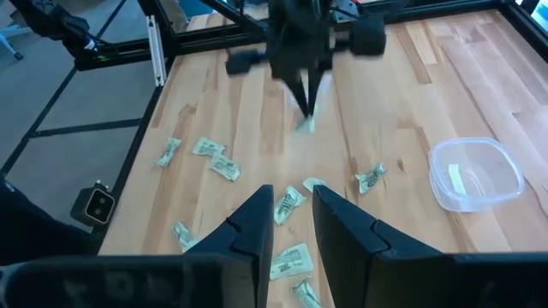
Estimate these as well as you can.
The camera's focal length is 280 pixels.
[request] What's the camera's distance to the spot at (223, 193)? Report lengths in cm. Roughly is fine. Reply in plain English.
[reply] The depth is 43 cm.
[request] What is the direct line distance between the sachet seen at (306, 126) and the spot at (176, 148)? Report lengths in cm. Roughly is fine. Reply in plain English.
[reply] Estimated: 23 cm.
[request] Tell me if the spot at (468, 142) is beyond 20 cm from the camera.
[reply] Yes.
